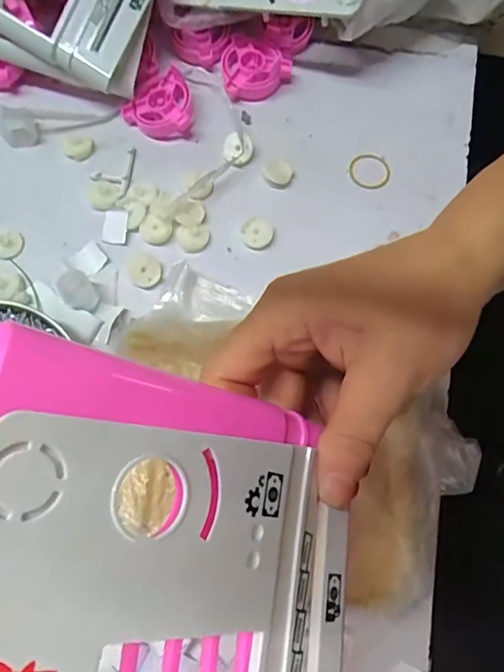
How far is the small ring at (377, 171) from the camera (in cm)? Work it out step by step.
Edge pixels: (348, 171), (390, 171)
Physical size: about 3.2 cm
Size in the image = 390 - 348 = 42 px
Focal length: about 480 px
Depth = focal length * physical size / size in the image = 480 * 3.2 / 42 = 36.6 cm
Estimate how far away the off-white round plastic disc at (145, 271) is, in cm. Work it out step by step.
Edge pixels: (145, 252), (145, 289)
Physical size: about 2.7 cm
Size in the image = 289 - 252 = 37 px
Depth = focal length * physical size / size in the image = 480 * 2.7 / 37 = 35.0 cm
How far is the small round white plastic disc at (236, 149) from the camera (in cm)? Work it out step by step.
Edge pixels: (236, 132), (236, 167)
Physical size: about 2.7 cm
Size in the image = 167 - 132 = 35 px
Depth = focal length * physical size / size in the image = 480 * 2.7 / 35 = 37.0 cm
